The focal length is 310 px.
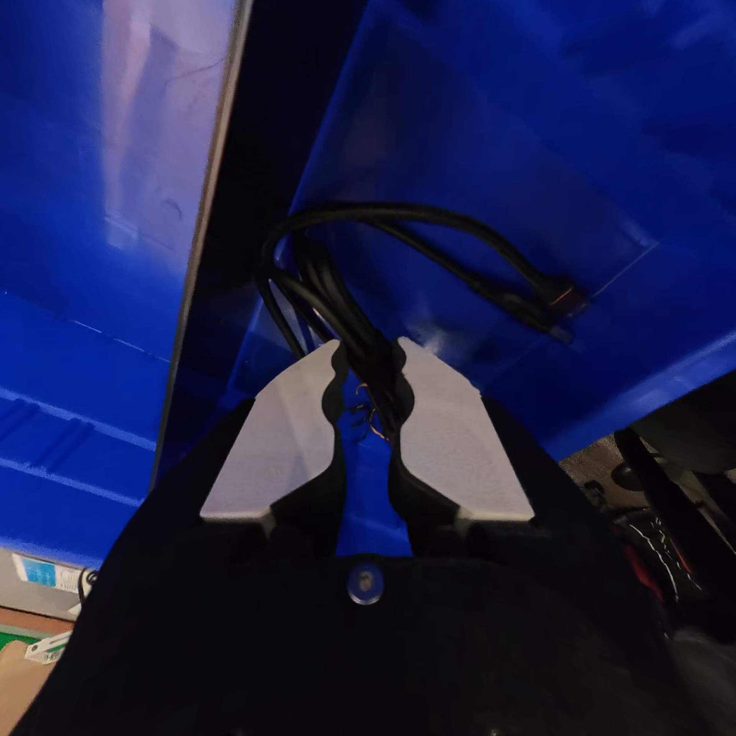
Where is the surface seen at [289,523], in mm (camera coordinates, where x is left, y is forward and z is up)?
(17, 65, -33)

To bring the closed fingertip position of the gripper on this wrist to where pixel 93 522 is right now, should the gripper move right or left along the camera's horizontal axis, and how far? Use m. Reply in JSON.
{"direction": "left", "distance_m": 0.117}

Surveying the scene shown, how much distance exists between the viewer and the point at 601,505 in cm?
140.1

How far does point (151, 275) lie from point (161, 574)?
14.6 cm

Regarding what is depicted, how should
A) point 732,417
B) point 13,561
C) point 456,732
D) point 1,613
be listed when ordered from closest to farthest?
point 456,732 → point 732,417 → point 13,561 → point 1,613

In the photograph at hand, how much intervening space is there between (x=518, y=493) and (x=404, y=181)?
110 mm

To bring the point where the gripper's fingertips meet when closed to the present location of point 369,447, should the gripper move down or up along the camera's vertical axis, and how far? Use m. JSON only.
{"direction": "down", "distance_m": 0.067}

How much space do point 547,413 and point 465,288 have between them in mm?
66

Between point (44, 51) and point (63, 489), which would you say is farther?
point (63, 489)

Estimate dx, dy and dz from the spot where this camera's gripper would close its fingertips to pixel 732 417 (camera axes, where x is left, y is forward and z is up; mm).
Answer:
(-292, 105, -50)

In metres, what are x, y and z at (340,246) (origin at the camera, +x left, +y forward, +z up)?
(0.012, 0.134, 0.053)

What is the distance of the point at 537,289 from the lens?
0.12m

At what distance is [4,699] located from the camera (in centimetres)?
61.9

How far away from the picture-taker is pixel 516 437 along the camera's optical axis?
8.0 centimetres

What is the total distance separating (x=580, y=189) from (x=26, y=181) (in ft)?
0.73

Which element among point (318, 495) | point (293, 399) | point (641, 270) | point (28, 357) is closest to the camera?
point (318, 495)

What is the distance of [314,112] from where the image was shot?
92 millimetres

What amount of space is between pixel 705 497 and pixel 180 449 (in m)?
2.01

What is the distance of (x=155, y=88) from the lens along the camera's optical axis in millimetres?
106

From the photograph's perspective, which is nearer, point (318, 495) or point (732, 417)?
point (318, 495)

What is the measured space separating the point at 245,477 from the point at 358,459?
149 mm

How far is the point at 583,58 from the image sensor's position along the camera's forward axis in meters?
0.06

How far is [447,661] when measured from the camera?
41mm

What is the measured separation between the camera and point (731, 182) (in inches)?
2.44

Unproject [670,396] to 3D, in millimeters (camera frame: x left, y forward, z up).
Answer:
(-105, 107, -10)

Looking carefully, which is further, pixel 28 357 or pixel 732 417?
pixel 732 417

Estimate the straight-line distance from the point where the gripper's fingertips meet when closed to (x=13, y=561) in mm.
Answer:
852
